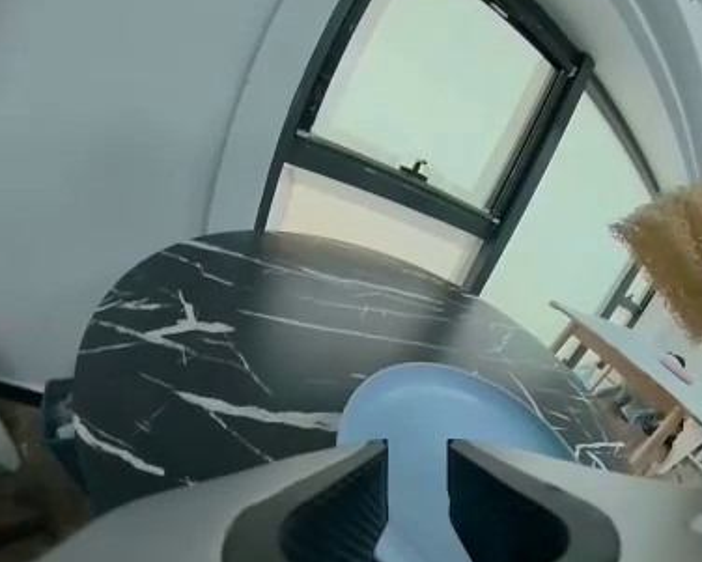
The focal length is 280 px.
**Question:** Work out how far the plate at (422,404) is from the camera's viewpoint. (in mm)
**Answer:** 264

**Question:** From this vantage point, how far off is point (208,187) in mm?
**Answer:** 547

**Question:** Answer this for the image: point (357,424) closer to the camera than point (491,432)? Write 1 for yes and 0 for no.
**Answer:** 1

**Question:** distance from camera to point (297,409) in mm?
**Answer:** 230

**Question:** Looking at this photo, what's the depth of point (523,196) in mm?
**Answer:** 1009

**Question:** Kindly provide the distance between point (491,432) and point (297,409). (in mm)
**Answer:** 203

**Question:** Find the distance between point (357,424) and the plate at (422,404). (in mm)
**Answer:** 91

